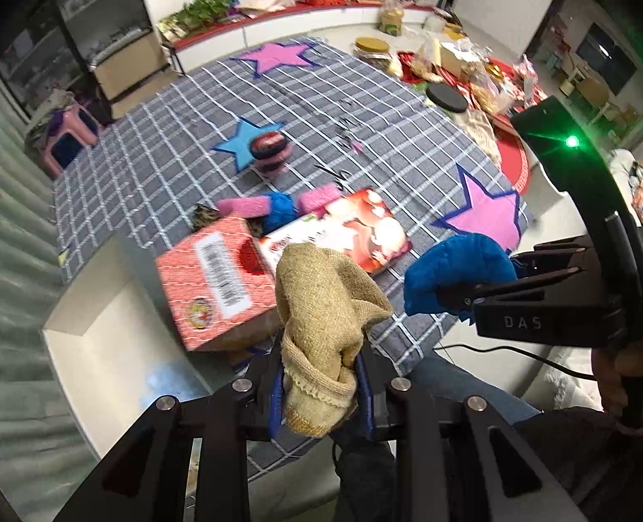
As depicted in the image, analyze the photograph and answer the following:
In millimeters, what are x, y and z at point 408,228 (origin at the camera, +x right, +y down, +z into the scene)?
(124, -47, 353)

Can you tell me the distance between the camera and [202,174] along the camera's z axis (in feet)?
1.205

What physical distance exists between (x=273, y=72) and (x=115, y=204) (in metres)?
0.434

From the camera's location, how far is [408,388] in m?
0.073

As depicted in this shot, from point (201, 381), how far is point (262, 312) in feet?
0.316

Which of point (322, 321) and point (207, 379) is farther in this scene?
point (207, 379)

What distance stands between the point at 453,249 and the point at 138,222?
42.7cm

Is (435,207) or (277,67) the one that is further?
(277,67)

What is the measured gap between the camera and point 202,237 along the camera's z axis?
0.576 feet

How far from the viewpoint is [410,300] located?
18.3 centimetres

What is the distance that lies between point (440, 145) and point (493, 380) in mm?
937

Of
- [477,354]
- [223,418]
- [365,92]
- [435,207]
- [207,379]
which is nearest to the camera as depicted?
[223,418]

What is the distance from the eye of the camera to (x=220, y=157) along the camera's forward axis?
1.244ft

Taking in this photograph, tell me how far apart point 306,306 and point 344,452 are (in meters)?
0.492

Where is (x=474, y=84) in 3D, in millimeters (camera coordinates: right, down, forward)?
(572, -669, 665)

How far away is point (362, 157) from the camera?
388mm

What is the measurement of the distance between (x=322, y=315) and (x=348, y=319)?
0.036ft

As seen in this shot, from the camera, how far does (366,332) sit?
11.2cm

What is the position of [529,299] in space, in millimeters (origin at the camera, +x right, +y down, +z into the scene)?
(97, 17, 90)

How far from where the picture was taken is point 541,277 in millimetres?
97

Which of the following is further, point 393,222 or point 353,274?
point 393,222

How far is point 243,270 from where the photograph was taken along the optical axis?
0.558 feet

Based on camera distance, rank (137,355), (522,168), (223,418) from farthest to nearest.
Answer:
(522,168), (137,355), (223,418)
